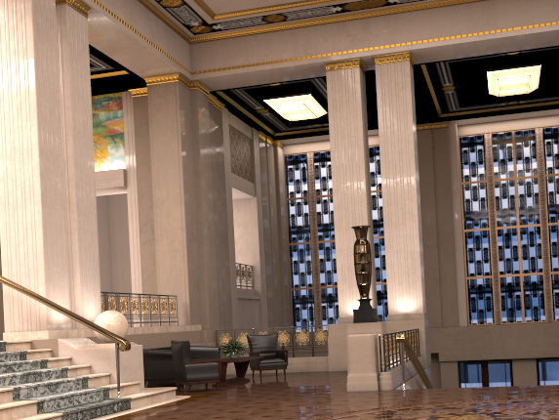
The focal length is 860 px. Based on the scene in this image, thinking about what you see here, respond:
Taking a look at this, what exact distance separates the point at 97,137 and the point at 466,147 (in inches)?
420

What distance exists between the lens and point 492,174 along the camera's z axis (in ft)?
80.0

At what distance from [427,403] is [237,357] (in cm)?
572

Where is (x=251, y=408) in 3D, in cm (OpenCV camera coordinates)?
(-34, 241, 1027)

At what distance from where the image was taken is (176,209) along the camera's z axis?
18.1 metres

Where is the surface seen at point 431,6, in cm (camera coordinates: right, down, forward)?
(301, -399, 1770)

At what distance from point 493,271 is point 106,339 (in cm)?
1458

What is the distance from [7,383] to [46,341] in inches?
88.4

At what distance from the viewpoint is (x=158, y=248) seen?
18.1 metres

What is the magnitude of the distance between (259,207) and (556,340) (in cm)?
865

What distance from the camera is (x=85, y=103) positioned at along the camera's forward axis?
556 inches

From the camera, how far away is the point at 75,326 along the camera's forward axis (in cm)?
1323

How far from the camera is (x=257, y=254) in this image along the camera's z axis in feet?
76.1

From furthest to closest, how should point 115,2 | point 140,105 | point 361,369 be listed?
point 140,105 → point 115,2 → point 361,369

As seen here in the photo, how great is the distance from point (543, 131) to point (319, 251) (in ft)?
23.2

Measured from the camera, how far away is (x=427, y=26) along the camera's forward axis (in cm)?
1768

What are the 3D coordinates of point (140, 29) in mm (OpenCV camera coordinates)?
(-2575, -3307, 16411)

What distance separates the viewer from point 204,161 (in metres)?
19.0

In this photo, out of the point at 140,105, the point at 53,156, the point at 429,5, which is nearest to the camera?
the point at 53,156

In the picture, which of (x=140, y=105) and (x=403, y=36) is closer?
(x=403, y=36)

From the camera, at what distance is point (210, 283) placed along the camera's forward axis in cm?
1864

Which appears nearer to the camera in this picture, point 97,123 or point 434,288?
point 97,123

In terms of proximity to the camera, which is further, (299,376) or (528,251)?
(528,251)
